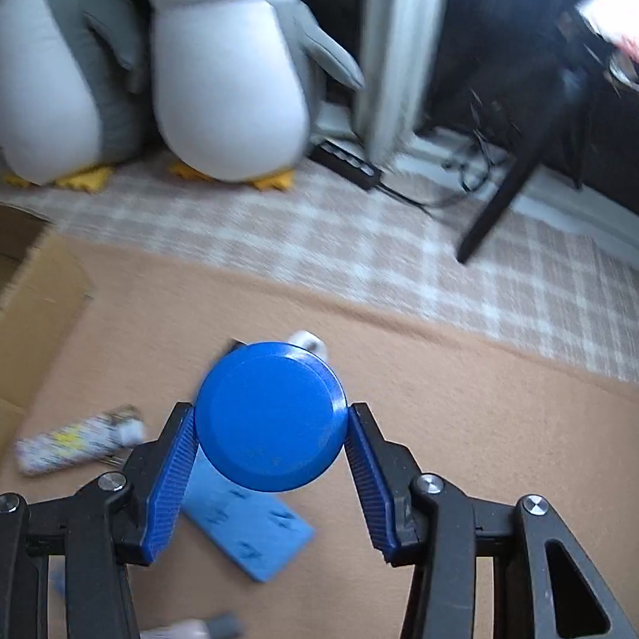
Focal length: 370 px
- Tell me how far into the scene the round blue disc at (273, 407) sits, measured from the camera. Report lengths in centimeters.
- Somewhere near 10.9 centimeters.
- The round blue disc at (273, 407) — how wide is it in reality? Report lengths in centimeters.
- My estimate is 4.6 centimeters.
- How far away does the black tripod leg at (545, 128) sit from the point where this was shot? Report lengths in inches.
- Somewhere near 6.2 inches.
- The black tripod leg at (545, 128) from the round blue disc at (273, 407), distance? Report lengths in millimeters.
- Estimated: 226 millimeters.
